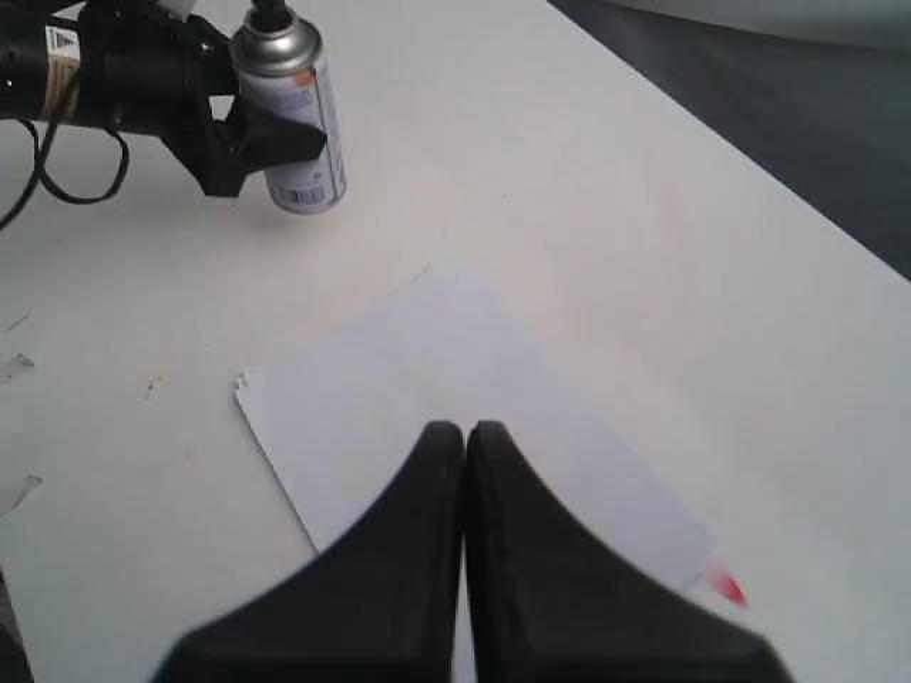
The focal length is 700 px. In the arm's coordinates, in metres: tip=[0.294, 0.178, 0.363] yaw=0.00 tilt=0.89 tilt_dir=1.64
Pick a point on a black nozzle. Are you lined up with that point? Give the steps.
Black nozzle: at (271, 22)
Where the gripper would land if lowered vertically: (495, 671)
Offset right in the image ≈ -0.138 m
Offset up in the image ≈ 0.380 m
Image right, in the arm's axes = (cos(yaw), sin(yaw)) = (cos(0.00), sin(0.00)) = (1.000, 0.000)
Image up, in the arm's axes = (-sin(yaw), cos(yaw)) = (0.000, 1.000)
Move = offset right × image right + offset up × image up = -0.138 × (1.000, 0.000) + 0.380 × (0.000, 1.000) = (-0.138, 0.380) m
New position = tip + move = (0.294, 0.178) + (-0.138, 0.380) = (0.156, 0.558) m
Distance to move = √((-0.138)² + 0.380²) = 0.404 m
Lined up (within 0.02 m)? 0.404 ≥ 0.02, so no
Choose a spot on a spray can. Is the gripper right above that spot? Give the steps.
Spray can: at (276, 49)
Where the gripper would land if lowered vertically: (495, 671)
Offset right in the image ≈ -0.136 m
Offset up in the image ≈ 0.366 m
Image right, in the arm's axes = (cos(yaw), sin(yaw)) = (cos(0.00), sin(0.00)) = (1.000, 0.000)
Image up, in the arm's axes = (-sin(yaw), cos(yaw)) = (0.000, 1.000)
Move = offset right × image right + offset up × image up = -0.136 × (1.000, 0.000) + 0.366 × (0.000, 1.000) = (-0.136, 0.366) m
New position = tip + move = (0.294, 0.178) + (-0.136, 0.366) = (0.158, 0.544) m
Distance to move = √((-0.136)² + 0.366²) = 0.390 m
Lined up (within 0.02 m)? 0.390 ≥ 0.02, so no
